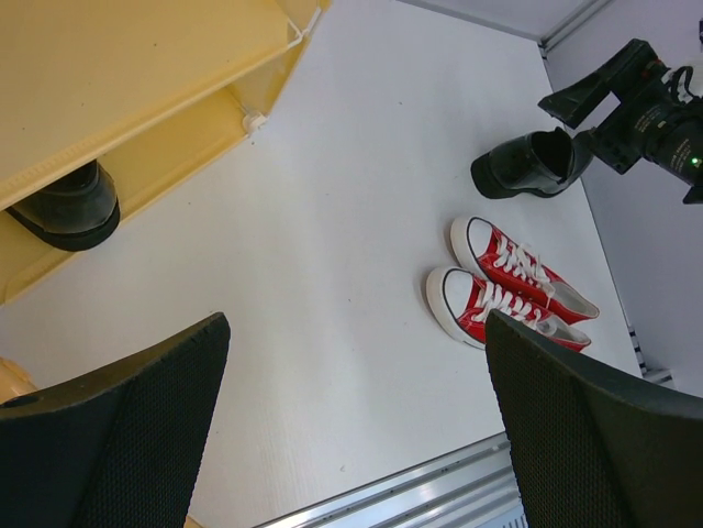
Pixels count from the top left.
(1) Suppose the sneaker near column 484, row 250 is rotated so it points at the black loafer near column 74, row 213. Does it then point right or left in the camera's view? Return JSON.
Solution: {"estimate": "left"}
(2) If a vertical line swept across the image from right to left, which would it hit last: the black loafer or the sneaker? Return JSON.
Solution: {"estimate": "the black loafer"}
(3) A robot must accept the correct claim about distance to the camera. Which does it accept: the sneaker is nearer or the black loafer is nearer? Return JSON.
Solution: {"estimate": "the black loafer is nearer"}
